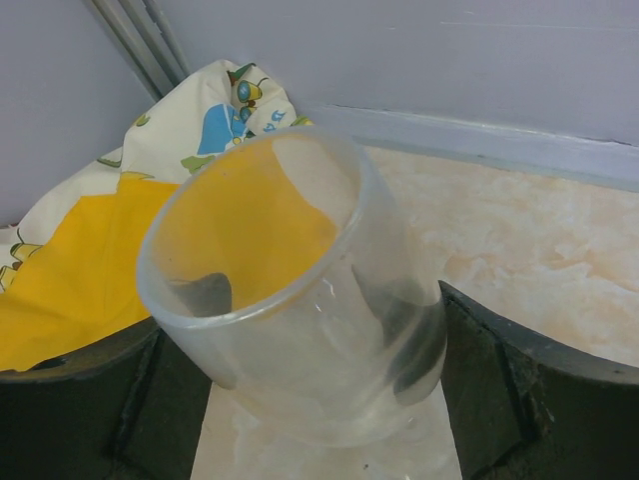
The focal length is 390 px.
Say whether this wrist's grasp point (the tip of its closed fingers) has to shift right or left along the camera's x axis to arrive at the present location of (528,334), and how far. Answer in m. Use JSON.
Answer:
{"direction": "right", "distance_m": 0.048}

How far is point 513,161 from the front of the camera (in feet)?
0.963

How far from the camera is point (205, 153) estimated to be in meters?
0.292

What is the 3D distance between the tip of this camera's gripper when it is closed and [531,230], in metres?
0.180

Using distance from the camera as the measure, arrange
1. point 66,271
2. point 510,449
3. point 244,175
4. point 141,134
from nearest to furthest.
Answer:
point 510,449
point 244,175
point 66,271
point 141,134

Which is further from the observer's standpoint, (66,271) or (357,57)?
(357,57)

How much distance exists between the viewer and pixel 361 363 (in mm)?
96

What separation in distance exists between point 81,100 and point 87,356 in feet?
1.104

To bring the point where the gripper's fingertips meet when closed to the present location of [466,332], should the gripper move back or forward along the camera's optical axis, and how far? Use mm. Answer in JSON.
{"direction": "back", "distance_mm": 41}

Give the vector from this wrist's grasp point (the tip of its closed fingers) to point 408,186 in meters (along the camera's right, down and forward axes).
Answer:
(0.064, -0.061, 0.152)

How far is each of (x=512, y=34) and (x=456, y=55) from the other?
0.038 meters

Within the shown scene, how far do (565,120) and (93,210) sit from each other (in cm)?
35.1

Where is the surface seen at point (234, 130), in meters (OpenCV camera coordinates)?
(-0.067, -0.081, 0.286)

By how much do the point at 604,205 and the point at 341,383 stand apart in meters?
0.252

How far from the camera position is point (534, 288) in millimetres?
240

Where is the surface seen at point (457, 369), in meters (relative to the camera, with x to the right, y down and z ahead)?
(0.040, 0.038, 0.116)

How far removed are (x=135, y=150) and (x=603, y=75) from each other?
32.5 centimetres

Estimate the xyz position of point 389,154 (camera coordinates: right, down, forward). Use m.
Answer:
(0.054, -0.071, 0.321)

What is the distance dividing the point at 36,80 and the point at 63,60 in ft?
0.093

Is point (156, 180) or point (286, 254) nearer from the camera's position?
point (286, 254)

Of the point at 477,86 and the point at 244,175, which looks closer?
the point at 244,175

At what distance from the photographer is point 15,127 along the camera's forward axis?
0.298 m

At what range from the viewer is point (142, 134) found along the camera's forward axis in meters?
0.299

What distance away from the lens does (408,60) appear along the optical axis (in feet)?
0.955

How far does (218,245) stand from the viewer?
0.130 metres

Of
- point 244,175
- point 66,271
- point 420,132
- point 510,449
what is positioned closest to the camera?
point 510,449

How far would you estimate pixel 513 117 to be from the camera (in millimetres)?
294
